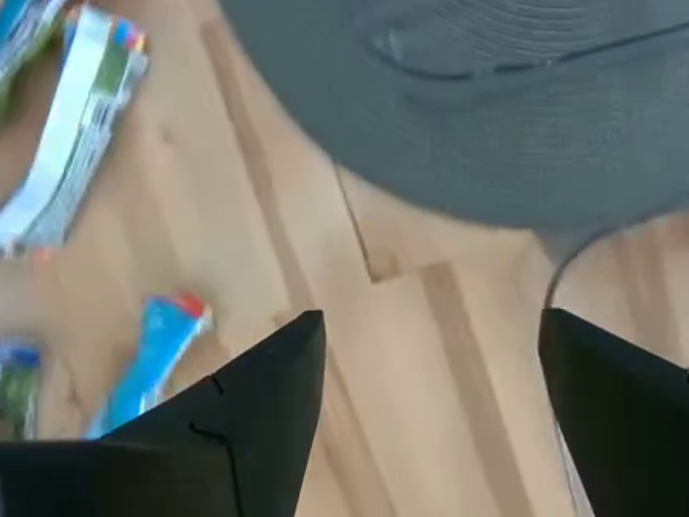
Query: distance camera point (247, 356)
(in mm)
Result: ~85 mm
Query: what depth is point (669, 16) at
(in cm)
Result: ~23 cm
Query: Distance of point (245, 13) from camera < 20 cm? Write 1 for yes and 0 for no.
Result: 0
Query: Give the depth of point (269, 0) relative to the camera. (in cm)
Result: ~26 cm
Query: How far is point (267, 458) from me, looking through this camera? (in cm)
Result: ~7 cm
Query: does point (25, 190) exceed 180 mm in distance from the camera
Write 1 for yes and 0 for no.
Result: 1
